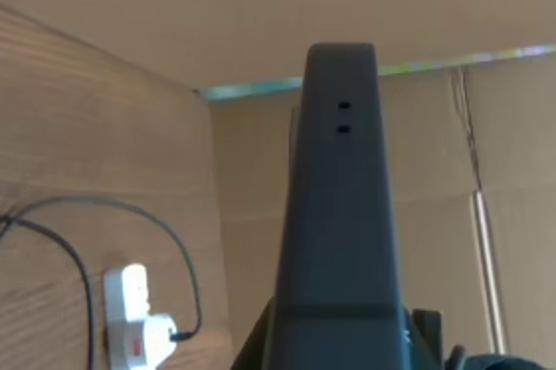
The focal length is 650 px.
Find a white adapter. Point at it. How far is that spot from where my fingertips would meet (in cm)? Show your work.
Where the fingertips would meet: pixel (341, 329), depth ≈ 9.5 cm
White adapter: pixel (141, 347), depth ≈ 67.1 cm
Forward = object depth − fingertip depth = 67.1 − 9.5 = 57.6 cm
Right of the fingertips ≈ -21.6 cm
Down from the fingertips ≈ 22.4 cm
Straight-line distance = √(forward² + right² + down²) = √(57.6² + (-21.6)² + 22.4²) = 65.5 cm
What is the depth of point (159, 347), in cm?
68.9
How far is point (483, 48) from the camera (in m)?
1.022
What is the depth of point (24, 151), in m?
0.596
